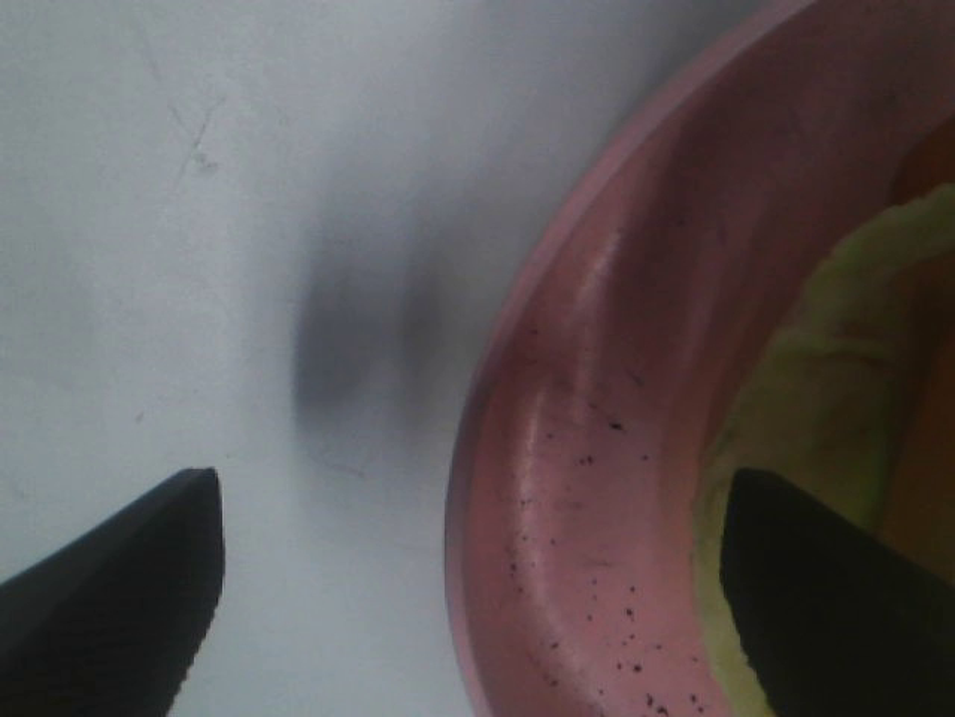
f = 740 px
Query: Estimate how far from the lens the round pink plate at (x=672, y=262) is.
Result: 139 mm.
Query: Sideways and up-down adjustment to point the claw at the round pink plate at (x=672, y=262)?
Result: Right 37 mm, up 35 mm.
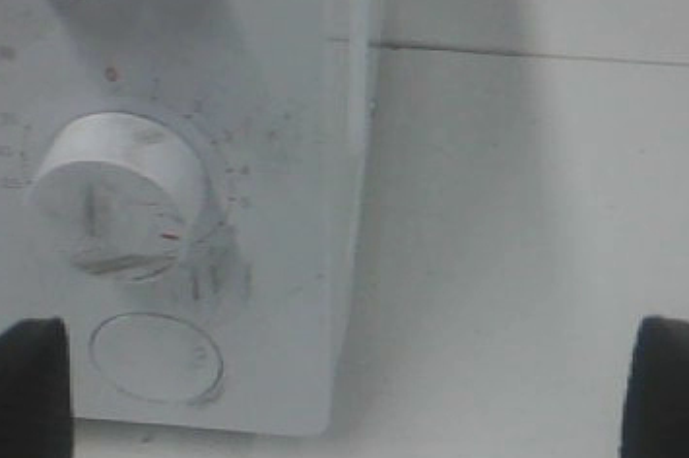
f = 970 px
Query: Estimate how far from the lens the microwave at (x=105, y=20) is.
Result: 201 mm.
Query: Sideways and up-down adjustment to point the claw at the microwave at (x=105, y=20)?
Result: Left 48 mm, up 23 mm.
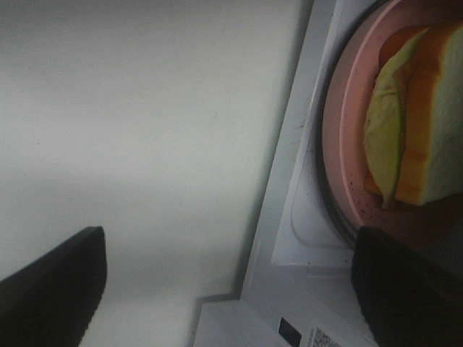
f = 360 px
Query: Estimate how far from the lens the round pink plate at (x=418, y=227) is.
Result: 307 mm.
